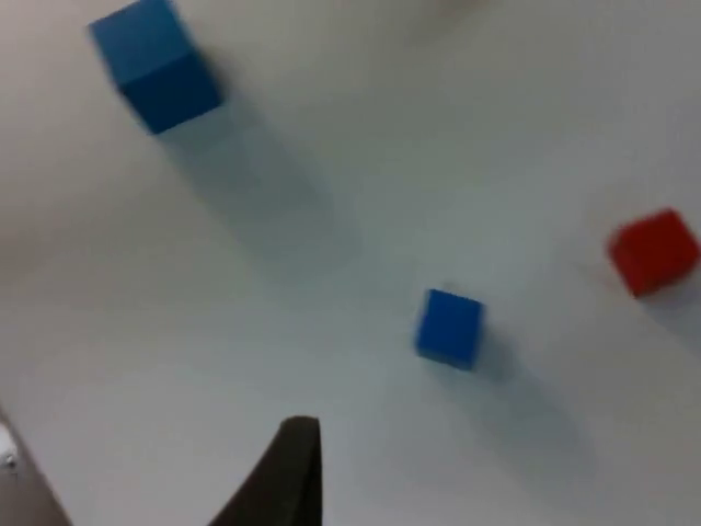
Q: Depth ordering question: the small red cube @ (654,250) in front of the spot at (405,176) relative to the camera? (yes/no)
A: yes
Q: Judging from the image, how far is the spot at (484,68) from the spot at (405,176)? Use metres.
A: ~0.085 m
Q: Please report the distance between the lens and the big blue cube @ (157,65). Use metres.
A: ~0.356 m
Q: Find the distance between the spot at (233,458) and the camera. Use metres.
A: ~0.336 m
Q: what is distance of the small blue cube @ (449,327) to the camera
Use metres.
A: ~0.320 m
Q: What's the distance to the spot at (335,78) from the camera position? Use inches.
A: ~16.0 in
